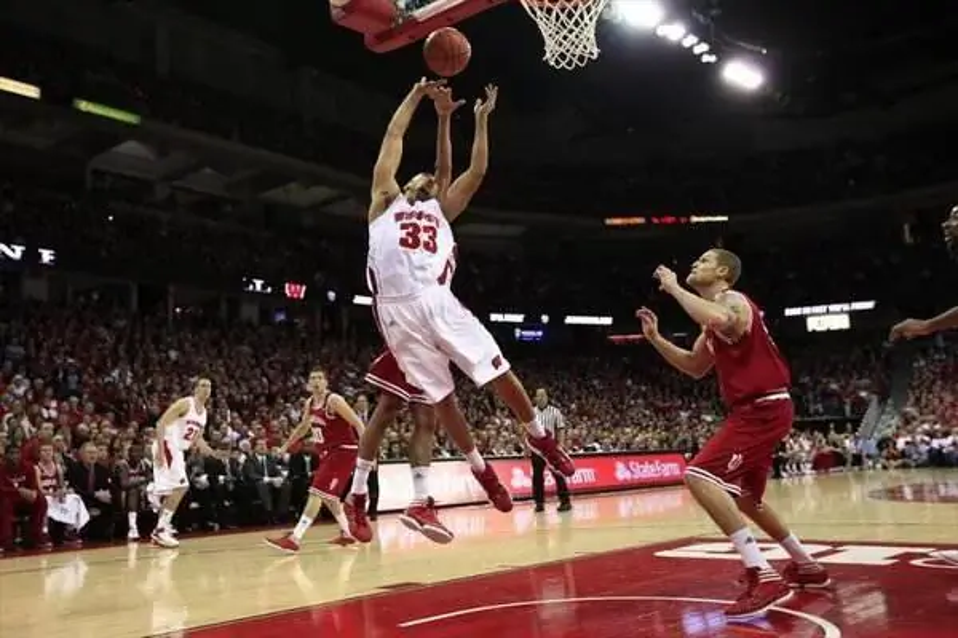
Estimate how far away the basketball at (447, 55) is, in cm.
551.2
